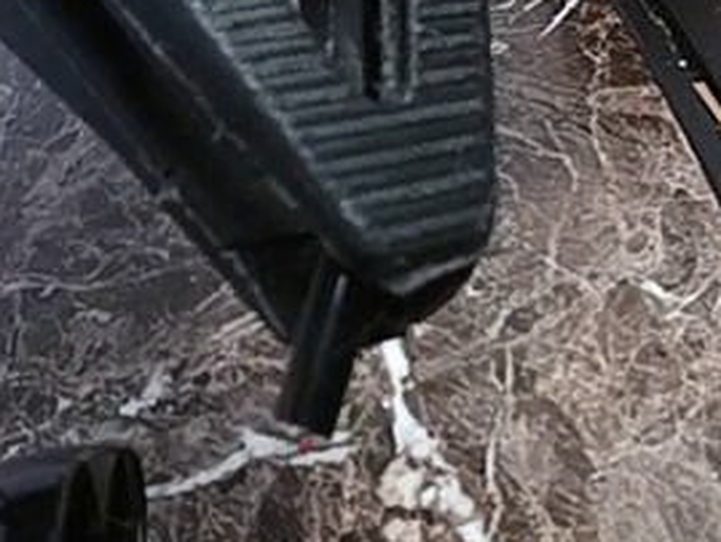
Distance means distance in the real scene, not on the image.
1. Give an estimate of the distance between the point at (617, 277) and the point at (585, 309).
0.5 inches
2. How far off is the point at (585, 309) from whoever took this picture?
9.2 inches
3. i need the depth for the point at (247, 454)
9.1 inches
